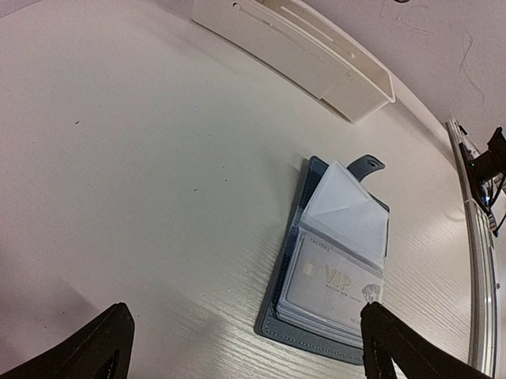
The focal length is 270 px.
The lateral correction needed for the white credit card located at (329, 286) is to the right.
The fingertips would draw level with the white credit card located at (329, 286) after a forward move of 0.067 metres.
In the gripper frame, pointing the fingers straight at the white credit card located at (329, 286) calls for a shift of 0.059 metres right and 0.052 metres down.
